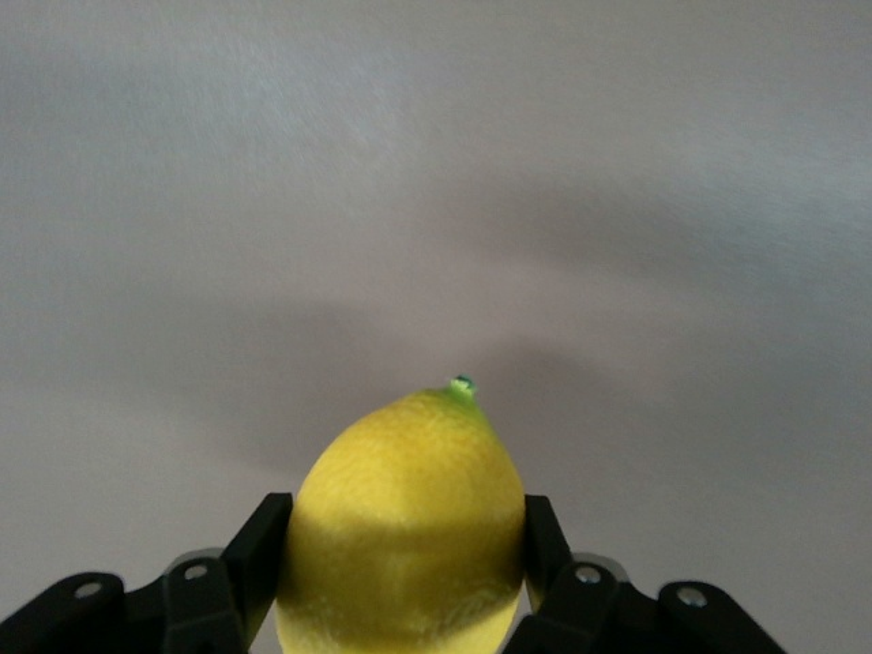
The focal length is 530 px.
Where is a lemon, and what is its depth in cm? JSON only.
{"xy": [401, 564], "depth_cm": 12.2}
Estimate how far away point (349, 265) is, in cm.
21.6
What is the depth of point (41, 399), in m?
0.24
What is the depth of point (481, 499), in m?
0.13
